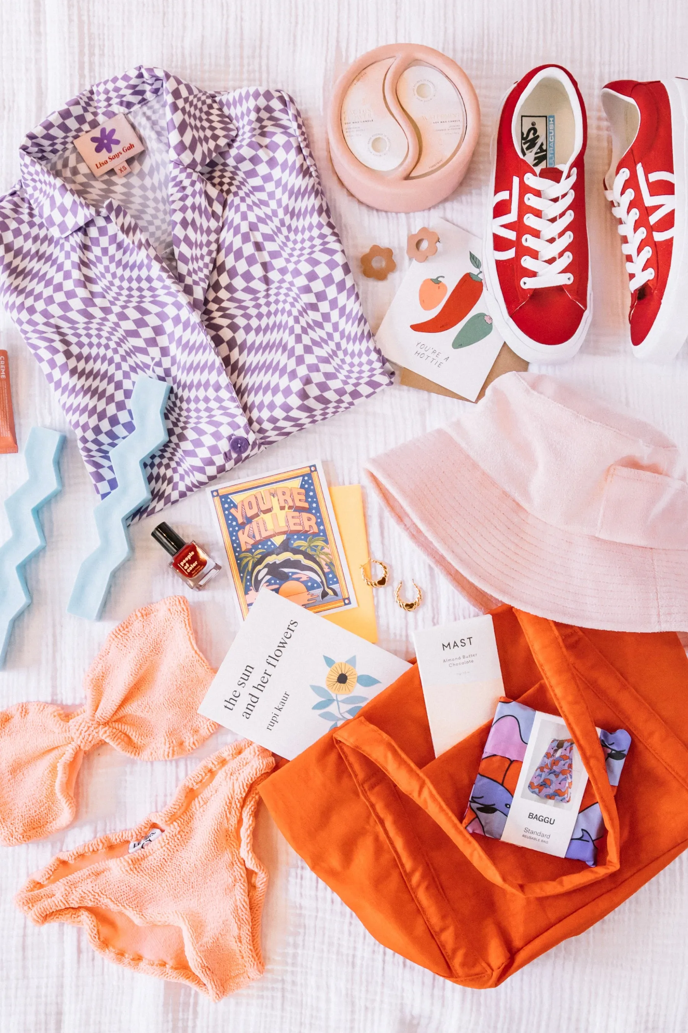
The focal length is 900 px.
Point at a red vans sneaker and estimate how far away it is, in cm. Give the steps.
Pixel: (541, 220)
Edges: (539, 360), (541, 67)
Apparent size = √((541 − 539)² + (360 − 67)²) = 293 px
Physical size ≈ 26.6 cm
Distance = focal length × physical size ÷ apparent size = 900 × 26.6 ÷ 293 = 81.7 cm
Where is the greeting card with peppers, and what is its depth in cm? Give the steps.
Pixel: (445, 316)
Edges: (443, 384), (445, 221)
Apparent size = √((445 − 443)² + (384 − 221)²) = 163 px
Physical size ≈ 15.3 cm
Distance = focal length × physical size ÷ apparent size = 900 × 15.3 ÷ 163 = 84.5 cm
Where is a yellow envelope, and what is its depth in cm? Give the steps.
Pixel: (354, 559)
Edges: (348, 484), (362, 637)
Apparent size = √((362 − 348)² + (637 − 484)²) = 154 px
Physical size ≈ 14.1 cm
Distance = focal length × physical size ÷ apparent size = 900 × 14.1 ÷ 154 = 82.4 cm
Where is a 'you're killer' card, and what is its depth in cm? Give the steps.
Pixel: (285, 539)
Edges: (244, 481), (334, 611)
Apparent size = √((334 − 244)² + (611 − 481)²) = 158 px
Physical size ≈ 14.6 cm
Distance = focal length × physical size ÷ apparent size = 900 × 14.6 ÷ 158 = 83.2 cm
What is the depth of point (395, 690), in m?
0.778
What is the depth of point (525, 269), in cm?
81.3
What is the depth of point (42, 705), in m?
0.811
